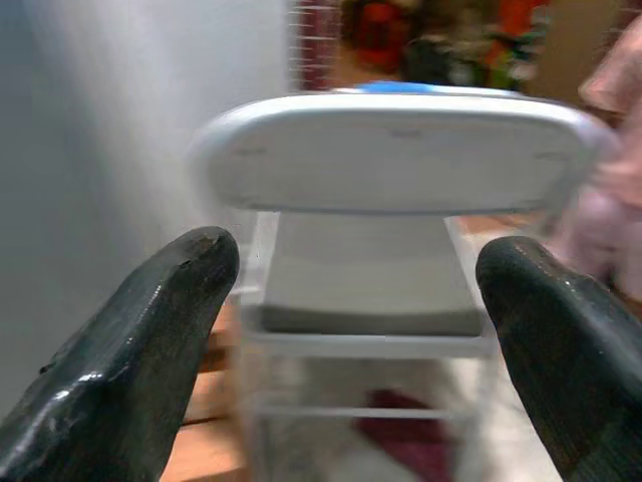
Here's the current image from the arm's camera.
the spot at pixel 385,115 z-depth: 36.9 centimetres
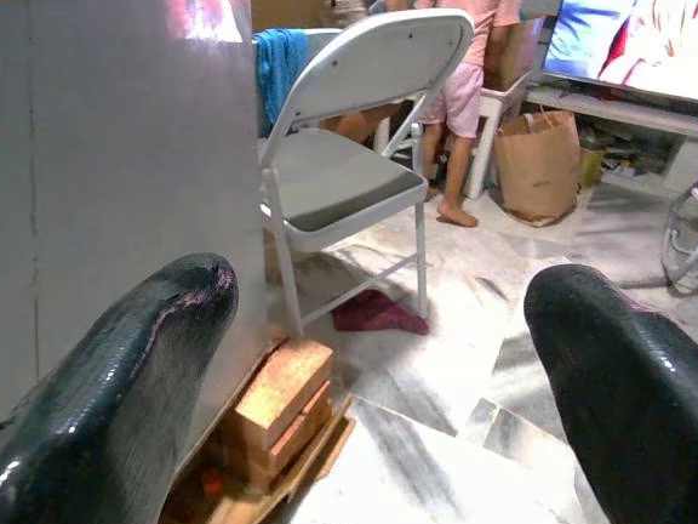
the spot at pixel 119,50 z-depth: 41.2 centimetres
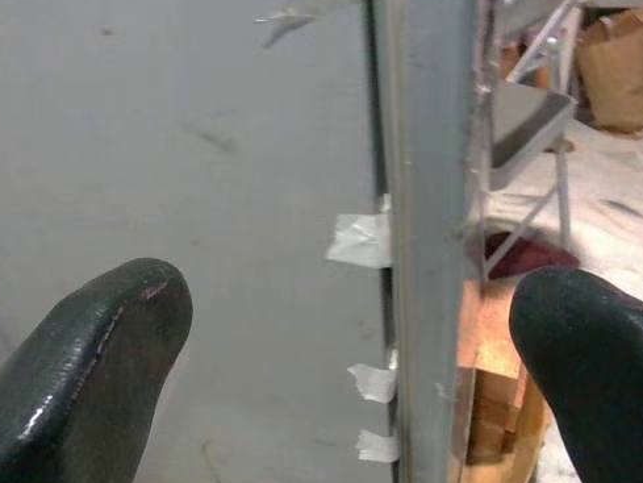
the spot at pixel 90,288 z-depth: 8.0 centimetres
